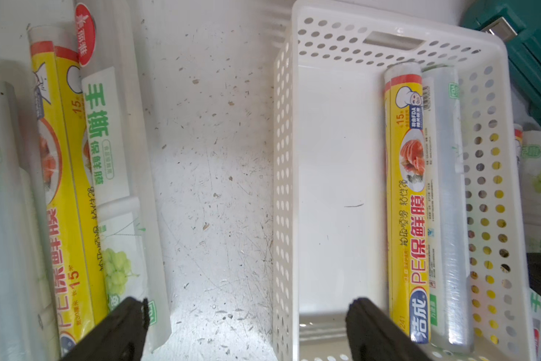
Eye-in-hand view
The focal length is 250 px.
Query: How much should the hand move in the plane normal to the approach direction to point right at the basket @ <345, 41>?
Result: In gripper coordinates, pointing the fingers straight at the basket @ <345, 41> calls for a shift of 0.108 meters to the right and 0.084 meters up.
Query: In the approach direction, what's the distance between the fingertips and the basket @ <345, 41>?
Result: Depth-wise, along the approach, the basket @ <345, 41> lies in front of the fingers by 0.240 meters.
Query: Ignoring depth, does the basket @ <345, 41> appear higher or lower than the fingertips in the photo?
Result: The basket @ <345, 41> is higher in the photo.
